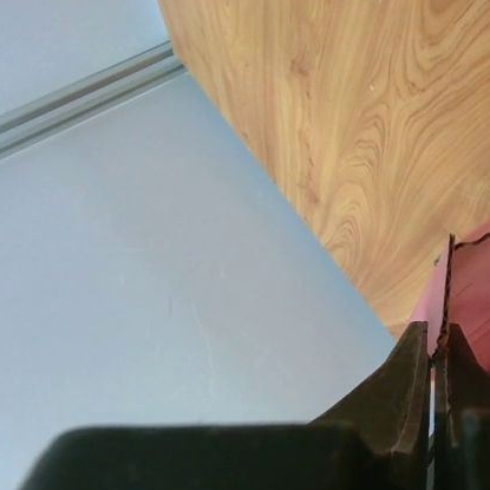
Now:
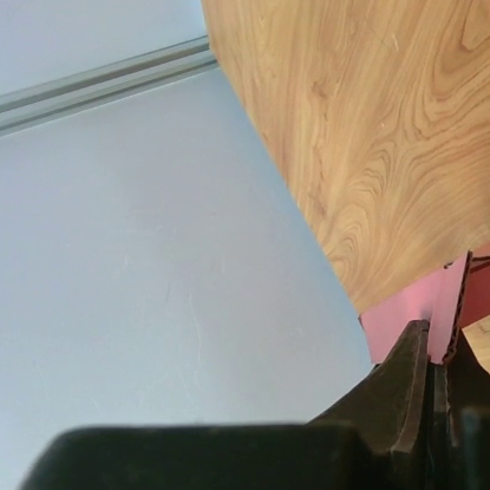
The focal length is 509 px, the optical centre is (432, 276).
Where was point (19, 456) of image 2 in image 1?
out of view
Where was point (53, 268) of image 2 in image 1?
[50, 298]
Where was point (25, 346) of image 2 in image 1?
[34, 380]
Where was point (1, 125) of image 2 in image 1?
out of view
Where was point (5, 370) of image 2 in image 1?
[18, 407]
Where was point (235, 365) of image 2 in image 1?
[249, 369]
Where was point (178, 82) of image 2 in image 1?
[147, 92]
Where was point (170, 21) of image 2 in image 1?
[129, 30]
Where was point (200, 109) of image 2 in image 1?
[173, 117]
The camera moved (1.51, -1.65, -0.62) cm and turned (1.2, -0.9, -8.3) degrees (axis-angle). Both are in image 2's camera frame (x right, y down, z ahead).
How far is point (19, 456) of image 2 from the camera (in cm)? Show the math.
Same point in image 1: out of view, so can't triangulate
Depth ~ 55.9 cm
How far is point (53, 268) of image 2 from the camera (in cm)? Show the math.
Same point in image 1: (50, 298)
Lens distortion: too large to triangulate
Depth ~ 59.8 cm
